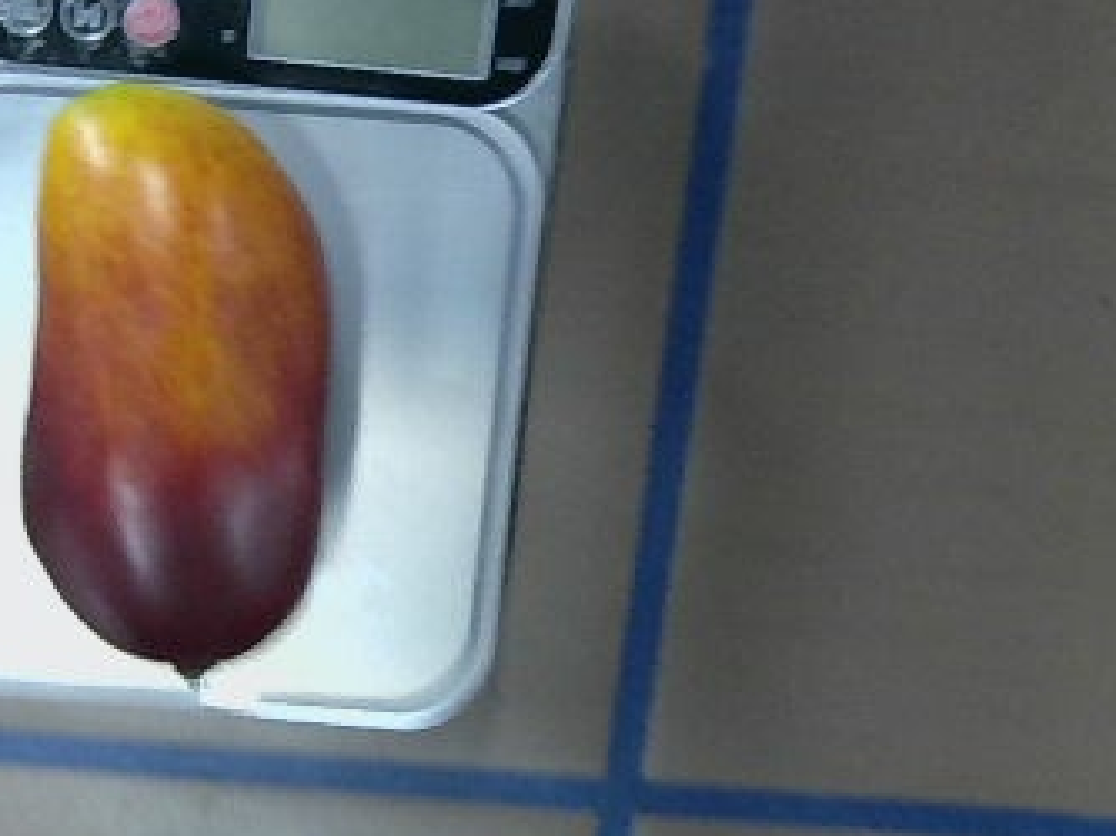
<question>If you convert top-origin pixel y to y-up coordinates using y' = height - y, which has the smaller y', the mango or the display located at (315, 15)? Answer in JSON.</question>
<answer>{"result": "the mango"}</answer>
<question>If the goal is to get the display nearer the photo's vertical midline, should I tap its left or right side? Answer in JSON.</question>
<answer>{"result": "left"}</answer>
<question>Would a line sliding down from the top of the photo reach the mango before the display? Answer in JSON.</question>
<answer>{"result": "no"}</answer>
